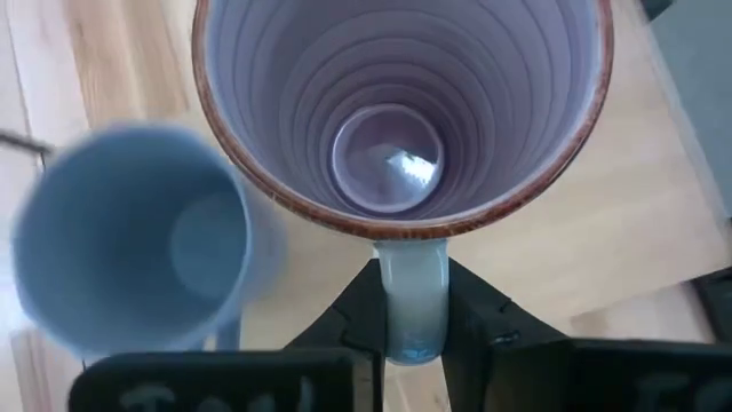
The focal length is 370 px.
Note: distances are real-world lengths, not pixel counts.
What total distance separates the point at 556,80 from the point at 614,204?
0.589 feet

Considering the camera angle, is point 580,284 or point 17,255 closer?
point 17,255

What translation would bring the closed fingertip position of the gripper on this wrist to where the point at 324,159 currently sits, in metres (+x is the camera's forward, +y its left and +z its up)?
(0.051, 0.029, 0.040)

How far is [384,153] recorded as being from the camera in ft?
0.574

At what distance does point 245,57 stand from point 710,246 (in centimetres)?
28.7

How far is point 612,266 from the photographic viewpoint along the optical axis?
228 millimetres

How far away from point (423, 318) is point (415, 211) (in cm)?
8.0

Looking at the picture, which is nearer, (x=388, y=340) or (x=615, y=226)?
(x=388, y=340)

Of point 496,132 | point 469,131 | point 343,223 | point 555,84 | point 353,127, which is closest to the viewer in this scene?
point 343,223

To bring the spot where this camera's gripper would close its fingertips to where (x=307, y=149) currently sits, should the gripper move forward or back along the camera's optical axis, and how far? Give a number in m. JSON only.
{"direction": "forward", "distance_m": 0.029}

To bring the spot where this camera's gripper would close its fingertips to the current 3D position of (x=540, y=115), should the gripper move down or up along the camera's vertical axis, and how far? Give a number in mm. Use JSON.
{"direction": "up", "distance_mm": 44}

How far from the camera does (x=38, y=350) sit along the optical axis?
0.870ft

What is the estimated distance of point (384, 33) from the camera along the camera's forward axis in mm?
128

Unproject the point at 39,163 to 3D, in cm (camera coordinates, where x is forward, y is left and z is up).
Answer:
(28.4, 25.3, 3.5)

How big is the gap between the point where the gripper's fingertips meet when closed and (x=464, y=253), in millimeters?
130

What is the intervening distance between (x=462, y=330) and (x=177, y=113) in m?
0.288

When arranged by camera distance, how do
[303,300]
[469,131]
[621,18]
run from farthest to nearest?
[621,18] > [303,300] > [469,131]

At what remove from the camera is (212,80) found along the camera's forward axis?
7.6cm

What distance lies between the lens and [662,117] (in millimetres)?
240

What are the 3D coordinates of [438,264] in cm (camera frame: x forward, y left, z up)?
(8.7, -1.7, -1.3)

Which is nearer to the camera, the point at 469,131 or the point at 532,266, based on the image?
the point at 469,131

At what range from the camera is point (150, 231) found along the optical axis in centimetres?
20.1

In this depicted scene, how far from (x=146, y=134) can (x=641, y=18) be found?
1.012ft

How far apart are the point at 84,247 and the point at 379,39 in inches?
5.91

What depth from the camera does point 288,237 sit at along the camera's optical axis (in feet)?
0.752

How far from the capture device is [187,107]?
0.289 m

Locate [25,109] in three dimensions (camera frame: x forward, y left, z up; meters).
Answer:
(0.289, 0.268, 0.078)
